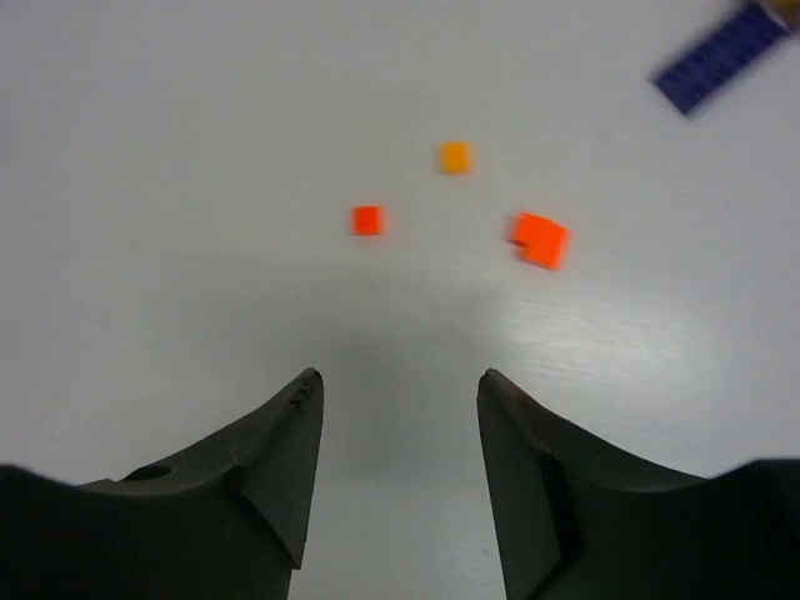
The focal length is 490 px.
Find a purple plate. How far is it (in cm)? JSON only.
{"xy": [723, 59], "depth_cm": 26.5}
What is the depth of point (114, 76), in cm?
31.9
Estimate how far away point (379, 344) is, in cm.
28.9
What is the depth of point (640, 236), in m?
0.275
